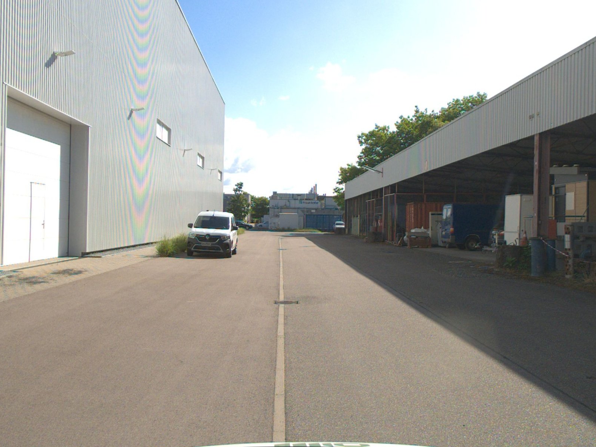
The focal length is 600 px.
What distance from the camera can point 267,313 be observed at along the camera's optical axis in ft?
34.3

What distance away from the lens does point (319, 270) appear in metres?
19.2

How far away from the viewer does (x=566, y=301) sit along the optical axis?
1130 cm

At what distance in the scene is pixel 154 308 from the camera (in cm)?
1041

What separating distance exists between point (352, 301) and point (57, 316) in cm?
549

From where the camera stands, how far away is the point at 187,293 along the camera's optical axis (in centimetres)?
1263

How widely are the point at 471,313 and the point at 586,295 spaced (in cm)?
356

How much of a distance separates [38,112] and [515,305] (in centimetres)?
1467

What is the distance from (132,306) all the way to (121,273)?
5.78 meters

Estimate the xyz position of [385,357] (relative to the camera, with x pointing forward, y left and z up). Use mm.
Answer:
(6884, -1001, -1460)

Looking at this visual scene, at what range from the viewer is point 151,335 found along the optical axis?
7877 mm

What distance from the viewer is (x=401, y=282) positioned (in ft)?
49.2

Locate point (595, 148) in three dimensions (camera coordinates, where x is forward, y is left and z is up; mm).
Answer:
(29611, -14568, 3484)

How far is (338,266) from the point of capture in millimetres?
20449

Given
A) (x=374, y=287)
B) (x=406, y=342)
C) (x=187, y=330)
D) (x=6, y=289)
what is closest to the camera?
(x=406, y=342)

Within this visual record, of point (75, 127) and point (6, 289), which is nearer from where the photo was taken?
point (6, 289)

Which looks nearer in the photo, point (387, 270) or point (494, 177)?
point (387, 270)

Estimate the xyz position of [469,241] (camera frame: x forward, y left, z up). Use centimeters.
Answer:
(3045, -863, -87)

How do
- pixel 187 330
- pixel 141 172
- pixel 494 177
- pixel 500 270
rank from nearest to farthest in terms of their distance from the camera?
1. pixel 187 330
2. pixel 500 270
3. pixel 141 172
4. pixel 494 177

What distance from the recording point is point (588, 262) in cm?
1547

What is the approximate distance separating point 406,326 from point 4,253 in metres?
10.6

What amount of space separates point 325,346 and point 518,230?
16.3m

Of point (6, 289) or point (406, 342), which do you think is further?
point (6, 289)
